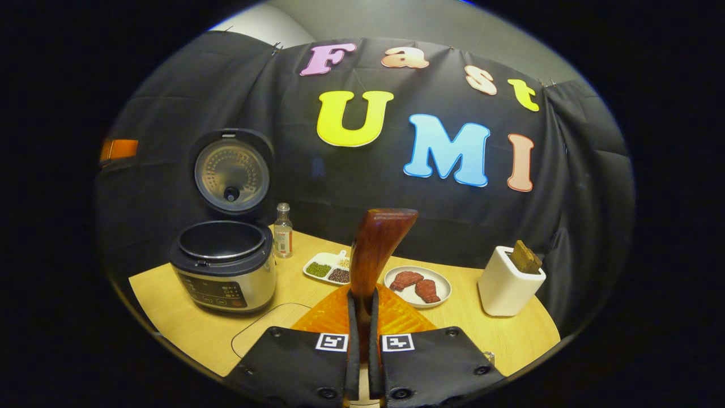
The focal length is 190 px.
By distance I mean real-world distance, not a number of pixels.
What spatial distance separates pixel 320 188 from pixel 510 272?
76.1 centimetres

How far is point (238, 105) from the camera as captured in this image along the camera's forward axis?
0.70 metres

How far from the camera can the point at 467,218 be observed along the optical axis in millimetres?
699

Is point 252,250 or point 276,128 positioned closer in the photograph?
point 252,250

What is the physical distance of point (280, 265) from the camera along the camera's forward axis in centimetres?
50.8

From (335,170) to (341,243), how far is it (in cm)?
36.8

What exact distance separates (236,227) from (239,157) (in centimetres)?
19.3

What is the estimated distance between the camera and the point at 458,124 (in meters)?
0.64

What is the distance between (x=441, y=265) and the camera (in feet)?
2.02

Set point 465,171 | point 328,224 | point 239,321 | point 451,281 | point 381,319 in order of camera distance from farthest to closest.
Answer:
point 328,224 > point 465,171 > point 451,281 > point 239,321 > point 381,319

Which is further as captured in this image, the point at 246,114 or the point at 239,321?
the point at 246,114

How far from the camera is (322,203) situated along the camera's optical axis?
2.561 feet

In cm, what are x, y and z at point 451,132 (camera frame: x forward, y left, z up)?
(65.2, -36.9, 35.9)

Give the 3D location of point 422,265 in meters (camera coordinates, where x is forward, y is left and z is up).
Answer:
(0.616, -0.213, -0.244)

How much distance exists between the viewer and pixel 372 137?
2.271ft

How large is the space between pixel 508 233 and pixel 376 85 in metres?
1.01

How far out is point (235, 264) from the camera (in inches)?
9.12
